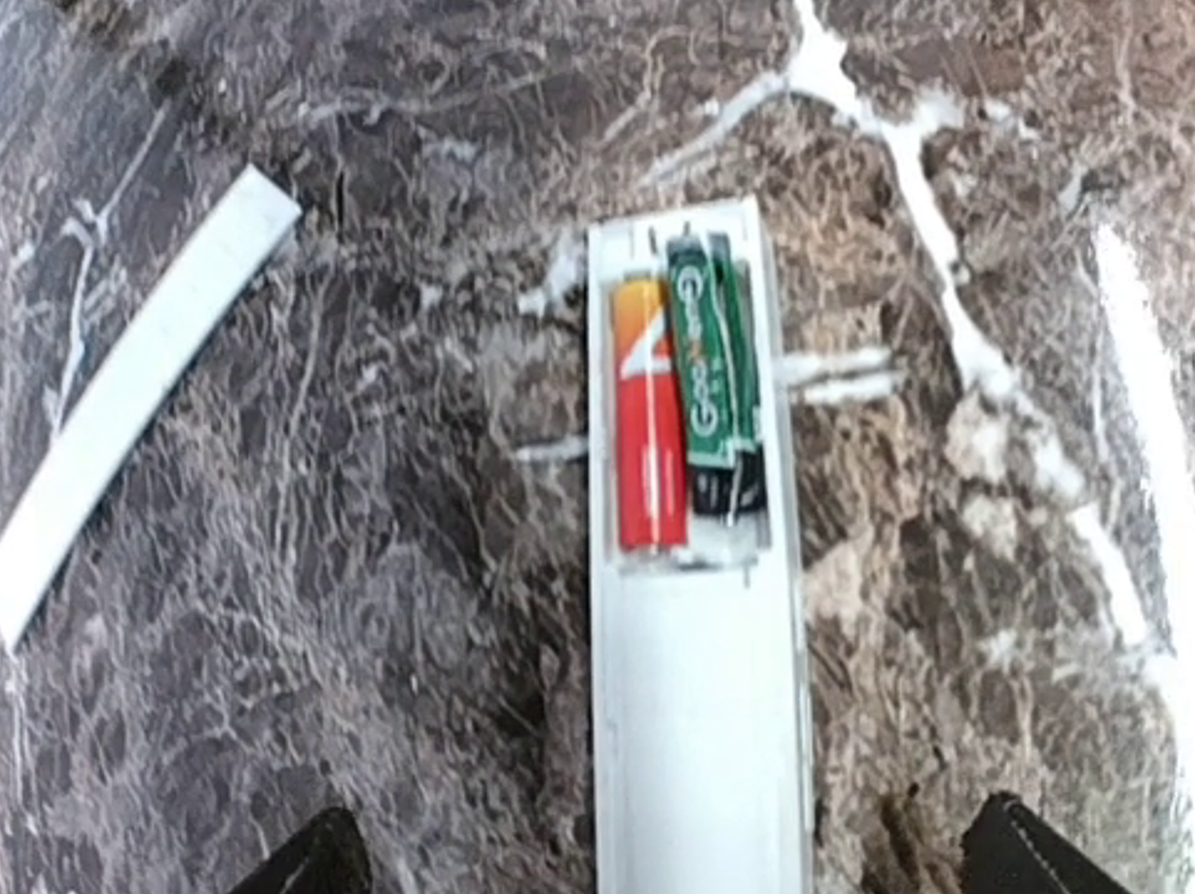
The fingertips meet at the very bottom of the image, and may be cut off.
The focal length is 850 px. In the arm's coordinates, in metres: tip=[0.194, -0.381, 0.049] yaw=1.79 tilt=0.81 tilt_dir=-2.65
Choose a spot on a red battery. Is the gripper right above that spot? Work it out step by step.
Red battery: pixel (652, 473)
Going straight down, the gripper lands at: (699, 837)
Gap right in the picture ≈ -0.006 m
Gap up in the picture ≈ 0.052 m
Picture right, in the arm's axes = (cos(yaw), sin(yaw)) = (cos(1.79), sin(1.79)) = (-0.217, 0.976)
Picture up, in the arm's axes = (-sin(yaw), cos(yaw)) = (-0.976, -0.217)
Move = gap right × picture right + gap up × picture up = -0.006 × (-0.217, 0.976) + 0.052 × (-0.976, -0.217) = (-0.049, -0.017) m
Target = tip + move = (0.194, -0.381) + (-0.049, -0.017) = (0.145, -0.398) m
Distance to move = √((-0.049)² + (-0.017)²) = 0.052 m
Lined up (within 0.02 m)? 0.052 ≥ 0.02, so no
